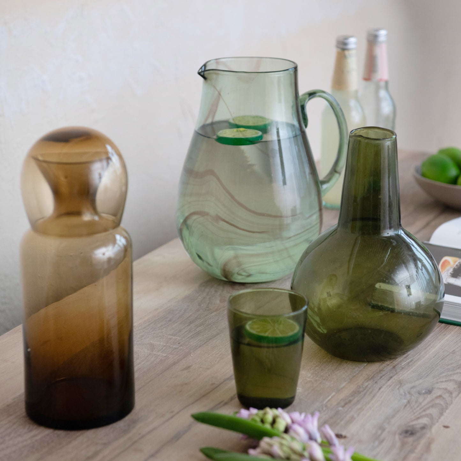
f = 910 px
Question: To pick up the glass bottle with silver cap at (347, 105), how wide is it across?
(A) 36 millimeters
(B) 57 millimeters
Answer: B

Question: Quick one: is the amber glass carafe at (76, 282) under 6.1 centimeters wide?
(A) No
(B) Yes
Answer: A

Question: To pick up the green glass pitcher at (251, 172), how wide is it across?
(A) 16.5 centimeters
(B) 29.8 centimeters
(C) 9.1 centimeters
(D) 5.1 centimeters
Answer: A

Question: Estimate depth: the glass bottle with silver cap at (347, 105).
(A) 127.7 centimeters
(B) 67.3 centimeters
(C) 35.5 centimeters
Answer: A

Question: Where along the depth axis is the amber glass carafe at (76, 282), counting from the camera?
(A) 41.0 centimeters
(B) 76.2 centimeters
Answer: B

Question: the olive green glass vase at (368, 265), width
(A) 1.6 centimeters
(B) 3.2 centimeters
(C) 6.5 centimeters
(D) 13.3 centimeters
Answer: D

